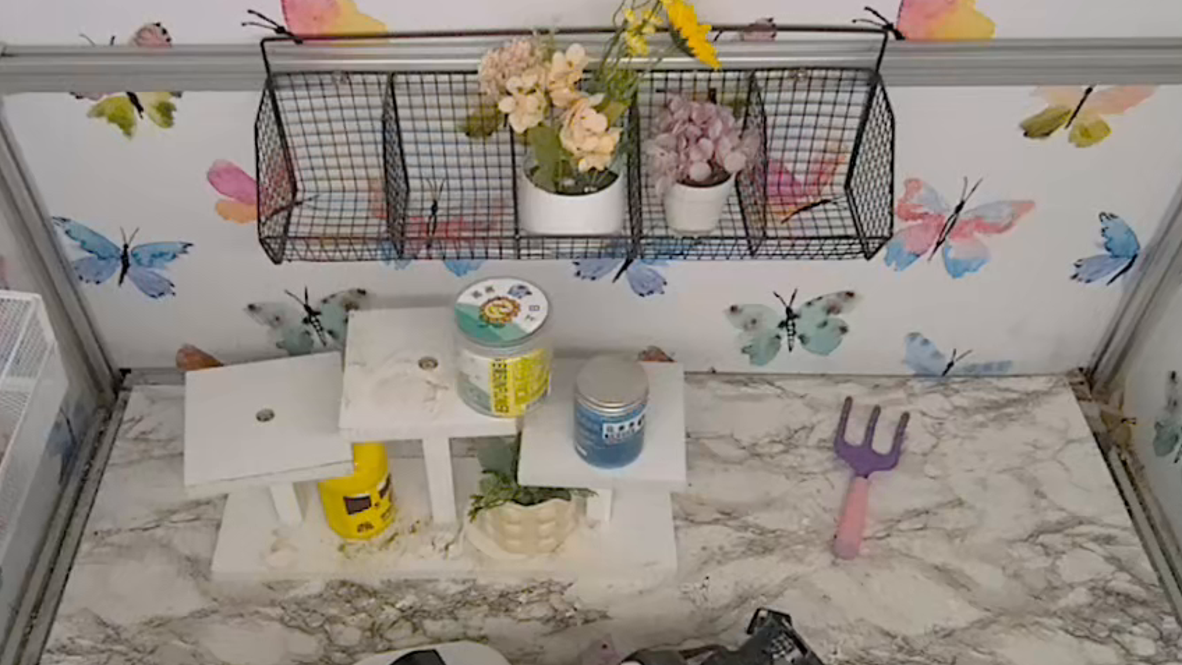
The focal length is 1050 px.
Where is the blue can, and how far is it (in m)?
(611, 391), 0.898 m
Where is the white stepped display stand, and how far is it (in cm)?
(361, 455), 97.9 cm
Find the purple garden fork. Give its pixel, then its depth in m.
(866, 457), 1.164 m
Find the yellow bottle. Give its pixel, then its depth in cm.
(360, 503), 102.5 cm
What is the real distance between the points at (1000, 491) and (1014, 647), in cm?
19.7
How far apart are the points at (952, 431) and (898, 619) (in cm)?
27.5
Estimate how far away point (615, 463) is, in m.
0.935
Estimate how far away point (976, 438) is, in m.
1.185
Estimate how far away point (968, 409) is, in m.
1.208
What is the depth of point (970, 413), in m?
1.206
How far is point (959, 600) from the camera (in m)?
1.048
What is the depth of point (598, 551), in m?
1.066
